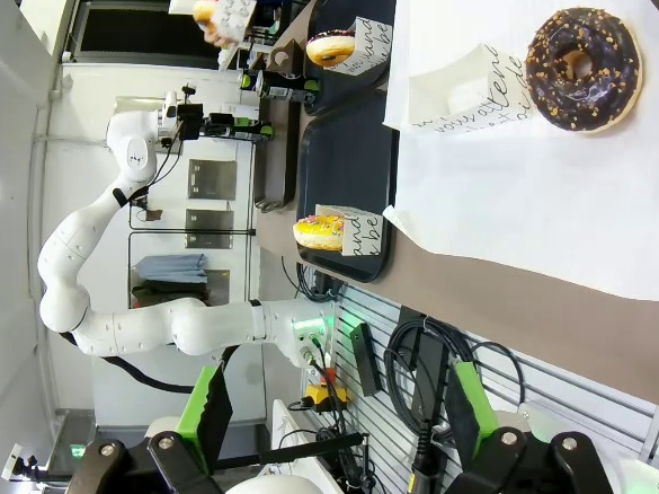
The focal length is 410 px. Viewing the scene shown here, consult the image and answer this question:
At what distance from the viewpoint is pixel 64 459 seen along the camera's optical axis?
2.878 metres

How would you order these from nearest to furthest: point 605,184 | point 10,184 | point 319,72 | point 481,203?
point 605,184, point 481,203, point 319,72, point 10,184

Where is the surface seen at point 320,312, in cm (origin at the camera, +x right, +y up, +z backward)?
(-2.3, -17.0, -104.7)

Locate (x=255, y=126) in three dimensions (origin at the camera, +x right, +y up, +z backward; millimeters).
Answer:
(-185, 299, -977)

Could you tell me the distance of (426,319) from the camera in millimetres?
650

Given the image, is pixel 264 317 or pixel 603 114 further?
pixel 264 317

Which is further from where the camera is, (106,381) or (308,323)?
(106,381)

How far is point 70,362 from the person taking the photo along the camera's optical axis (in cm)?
332.3

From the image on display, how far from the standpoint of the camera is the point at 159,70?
3.489 meters

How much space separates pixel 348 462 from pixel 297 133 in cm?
76.7

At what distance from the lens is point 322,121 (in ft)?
2.362

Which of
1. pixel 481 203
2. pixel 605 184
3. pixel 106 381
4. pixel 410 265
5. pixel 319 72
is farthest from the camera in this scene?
pixel 106 381

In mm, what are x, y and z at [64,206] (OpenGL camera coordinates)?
(-2546, 400, -3346)

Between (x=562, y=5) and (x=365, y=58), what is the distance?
0.985 ft

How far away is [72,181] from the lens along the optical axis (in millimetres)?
3339

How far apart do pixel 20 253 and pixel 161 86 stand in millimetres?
2032

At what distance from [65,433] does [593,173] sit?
4454 millimetres

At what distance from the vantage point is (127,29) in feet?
10.969

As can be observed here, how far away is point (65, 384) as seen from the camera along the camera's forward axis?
3.321m

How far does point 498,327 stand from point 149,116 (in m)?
0.874

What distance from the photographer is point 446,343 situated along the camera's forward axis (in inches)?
24.03

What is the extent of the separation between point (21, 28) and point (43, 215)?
6.034 ft

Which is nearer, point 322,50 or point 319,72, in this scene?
point 322,50
